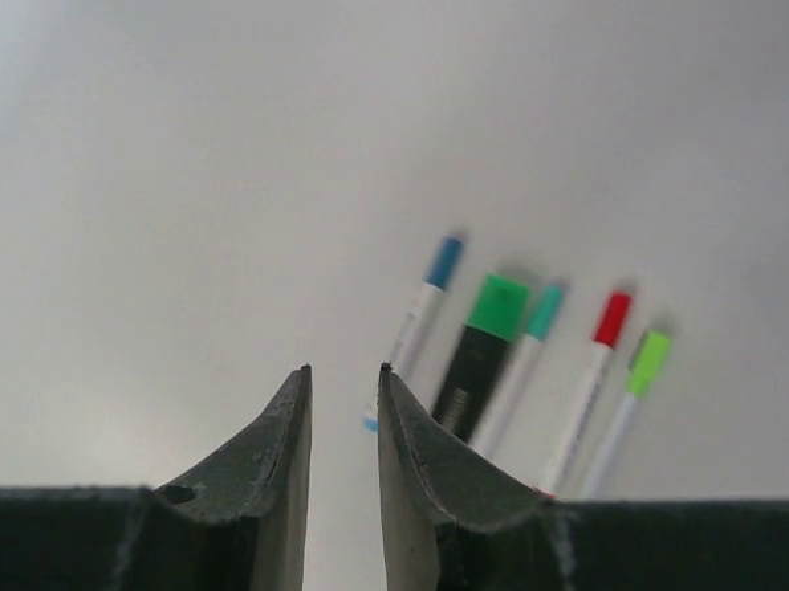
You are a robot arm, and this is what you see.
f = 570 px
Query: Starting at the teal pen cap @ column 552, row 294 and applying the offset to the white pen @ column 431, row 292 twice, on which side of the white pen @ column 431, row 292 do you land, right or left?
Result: Left
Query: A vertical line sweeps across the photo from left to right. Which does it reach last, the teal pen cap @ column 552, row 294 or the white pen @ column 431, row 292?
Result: The teal pen cap
